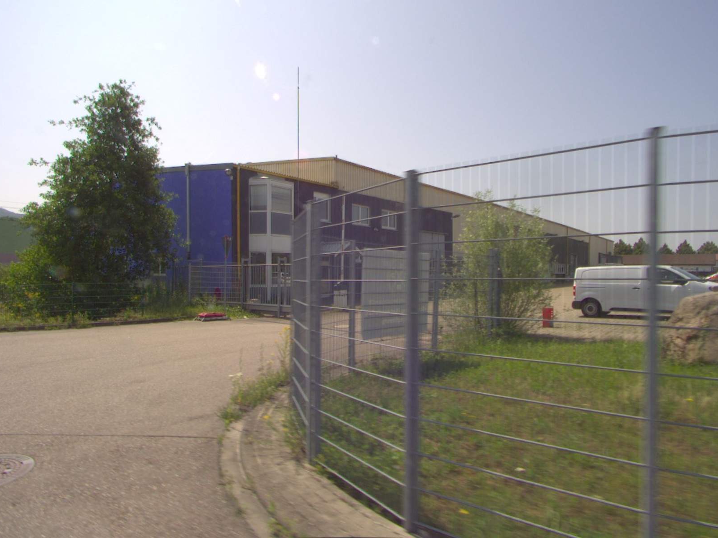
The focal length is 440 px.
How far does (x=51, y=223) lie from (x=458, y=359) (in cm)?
1777

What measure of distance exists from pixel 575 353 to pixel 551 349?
0.46 meters

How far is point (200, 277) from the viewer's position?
65.7 ft

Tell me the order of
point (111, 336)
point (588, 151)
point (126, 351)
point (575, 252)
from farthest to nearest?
point (575, 252)
point (111, 336)
point (126, 351)
point (588, 151)

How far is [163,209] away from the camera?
67.6 feet

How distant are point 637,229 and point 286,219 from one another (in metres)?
21.2

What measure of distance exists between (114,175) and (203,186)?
489 cm

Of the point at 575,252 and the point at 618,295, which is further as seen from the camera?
the point at 575,252

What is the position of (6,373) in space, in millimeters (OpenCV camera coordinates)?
(-5569, 1595, 6787)

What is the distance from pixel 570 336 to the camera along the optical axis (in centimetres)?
1219

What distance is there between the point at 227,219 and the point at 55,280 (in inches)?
300

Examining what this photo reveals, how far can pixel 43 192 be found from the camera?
59.0 feet

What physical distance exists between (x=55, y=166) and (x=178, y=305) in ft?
24.7

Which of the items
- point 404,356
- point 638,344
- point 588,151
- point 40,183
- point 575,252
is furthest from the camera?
point 575,252

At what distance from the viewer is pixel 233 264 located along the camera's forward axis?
20954mm

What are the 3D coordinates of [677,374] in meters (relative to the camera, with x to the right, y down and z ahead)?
(5.03, 1.60, 7.09)

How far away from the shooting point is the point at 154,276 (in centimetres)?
2136

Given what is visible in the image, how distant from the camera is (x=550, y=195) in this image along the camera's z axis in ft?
7.20

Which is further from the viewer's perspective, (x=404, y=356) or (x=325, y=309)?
(x=404, y=356)

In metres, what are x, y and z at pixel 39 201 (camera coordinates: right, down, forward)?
(-14.14, -2.90, 19.17)

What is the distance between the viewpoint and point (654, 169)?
1971 millimetres

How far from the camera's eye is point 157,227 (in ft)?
66.2

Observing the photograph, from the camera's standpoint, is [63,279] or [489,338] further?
[63,279]
